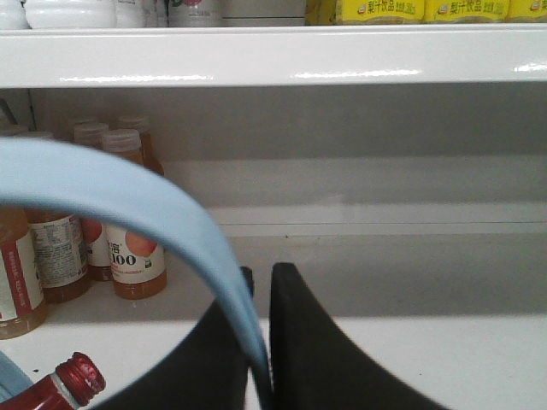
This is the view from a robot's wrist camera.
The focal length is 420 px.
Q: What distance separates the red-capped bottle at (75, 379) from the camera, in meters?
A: 0.292 m
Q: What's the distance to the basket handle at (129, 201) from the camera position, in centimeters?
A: 7.8 cm
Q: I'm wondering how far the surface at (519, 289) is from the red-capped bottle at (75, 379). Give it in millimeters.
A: 503 mm
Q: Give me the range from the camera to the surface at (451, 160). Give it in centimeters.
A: 61.1 cm
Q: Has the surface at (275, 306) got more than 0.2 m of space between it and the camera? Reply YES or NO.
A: NO
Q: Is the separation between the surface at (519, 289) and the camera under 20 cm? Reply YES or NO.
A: NO
